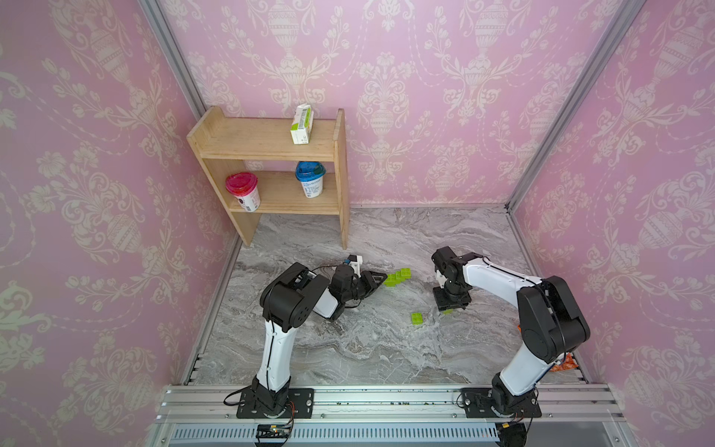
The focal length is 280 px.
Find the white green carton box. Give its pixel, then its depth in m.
(301, 128), 0.762 m
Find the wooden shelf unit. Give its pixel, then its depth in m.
(253, 167), 1.107 m
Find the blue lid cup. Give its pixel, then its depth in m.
(310, 173), 0.889 m
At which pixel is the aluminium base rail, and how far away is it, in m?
(425, 414), 0.745 m
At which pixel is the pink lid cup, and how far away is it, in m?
(244, 186), 0.838 m
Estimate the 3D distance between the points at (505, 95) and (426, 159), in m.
0.323
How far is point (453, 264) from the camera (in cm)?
71.0
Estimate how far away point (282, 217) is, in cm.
119.2
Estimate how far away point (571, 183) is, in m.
0.919
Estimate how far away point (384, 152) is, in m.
1.051
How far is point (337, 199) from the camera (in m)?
0.873
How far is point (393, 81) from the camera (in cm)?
85.5
